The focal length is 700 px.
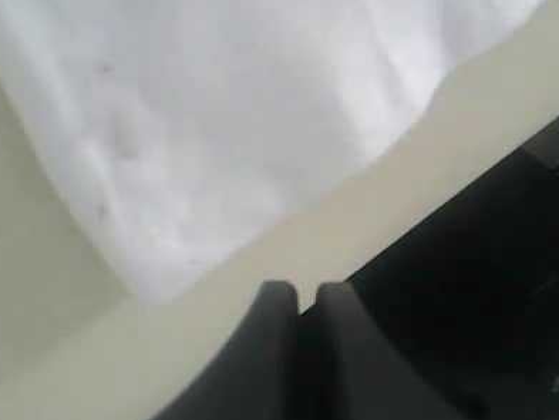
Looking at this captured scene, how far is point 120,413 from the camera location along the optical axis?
0.209m

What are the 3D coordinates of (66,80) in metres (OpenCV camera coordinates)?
(-0.052, -0.032, 0.174)

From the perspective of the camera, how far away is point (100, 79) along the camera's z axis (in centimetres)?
17.8

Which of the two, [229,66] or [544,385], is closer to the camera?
[229,66]

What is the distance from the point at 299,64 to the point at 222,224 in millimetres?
52

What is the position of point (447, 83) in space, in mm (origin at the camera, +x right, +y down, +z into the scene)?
(58, -44, 238)

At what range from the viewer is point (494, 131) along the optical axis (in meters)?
0.257

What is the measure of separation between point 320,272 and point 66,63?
10.5 cm

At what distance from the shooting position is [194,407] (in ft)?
0.270

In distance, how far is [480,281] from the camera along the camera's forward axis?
0.279 metres

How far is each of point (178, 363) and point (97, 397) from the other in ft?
0.081

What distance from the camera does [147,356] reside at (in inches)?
8.20

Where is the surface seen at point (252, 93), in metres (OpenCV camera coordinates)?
(-0.008, -0.033, 0.200)

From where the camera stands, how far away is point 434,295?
0.266m

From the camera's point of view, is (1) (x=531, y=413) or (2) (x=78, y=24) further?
(1) (x=531, y=413)

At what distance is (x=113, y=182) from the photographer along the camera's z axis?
187 mm

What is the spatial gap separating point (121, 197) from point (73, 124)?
2.3cm

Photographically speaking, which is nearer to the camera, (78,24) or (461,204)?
(78,24)

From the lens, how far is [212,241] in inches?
8.17

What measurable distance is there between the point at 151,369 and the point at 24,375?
0.035m
